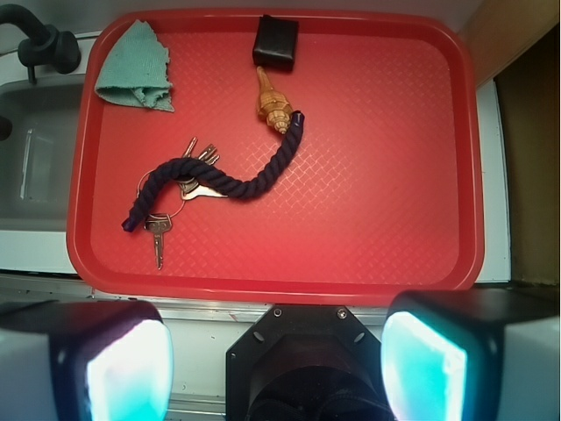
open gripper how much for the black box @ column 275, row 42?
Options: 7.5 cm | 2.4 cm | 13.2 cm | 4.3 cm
4.3 cm
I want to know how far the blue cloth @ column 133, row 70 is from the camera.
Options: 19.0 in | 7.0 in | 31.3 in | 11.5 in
11.5 in
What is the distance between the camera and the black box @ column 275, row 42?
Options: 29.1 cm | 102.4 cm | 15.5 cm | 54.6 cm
29.1 cm
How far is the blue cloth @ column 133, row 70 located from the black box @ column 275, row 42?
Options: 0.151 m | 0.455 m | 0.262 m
0.151 m
